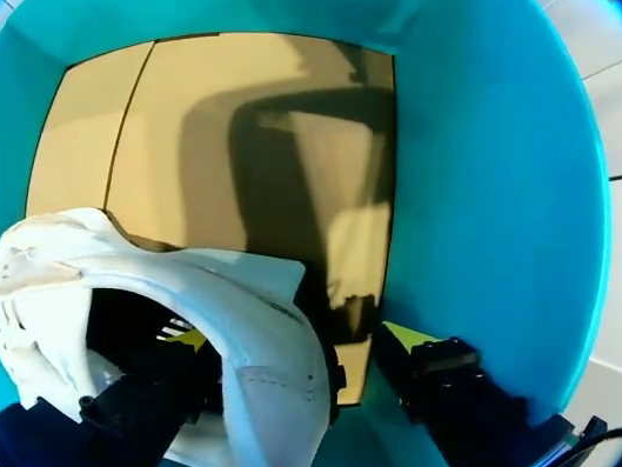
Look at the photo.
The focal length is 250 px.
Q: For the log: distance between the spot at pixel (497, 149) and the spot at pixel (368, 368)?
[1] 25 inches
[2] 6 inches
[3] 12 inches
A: 2
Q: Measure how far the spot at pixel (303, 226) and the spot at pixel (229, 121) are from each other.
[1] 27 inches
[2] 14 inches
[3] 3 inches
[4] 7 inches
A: 3
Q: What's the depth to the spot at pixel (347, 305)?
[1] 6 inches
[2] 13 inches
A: 1
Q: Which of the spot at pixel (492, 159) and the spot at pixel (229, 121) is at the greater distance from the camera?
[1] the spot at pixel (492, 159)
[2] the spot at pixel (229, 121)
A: 2
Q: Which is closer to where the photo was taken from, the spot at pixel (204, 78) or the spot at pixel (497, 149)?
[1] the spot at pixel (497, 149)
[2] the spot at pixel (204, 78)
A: 1
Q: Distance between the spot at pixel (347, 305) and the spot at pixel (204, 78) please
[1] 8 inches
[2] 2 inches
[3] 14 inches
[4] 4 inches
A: 1
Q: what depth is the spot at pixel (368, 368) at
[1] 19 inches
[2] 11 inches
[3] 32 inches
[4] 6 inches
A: 4
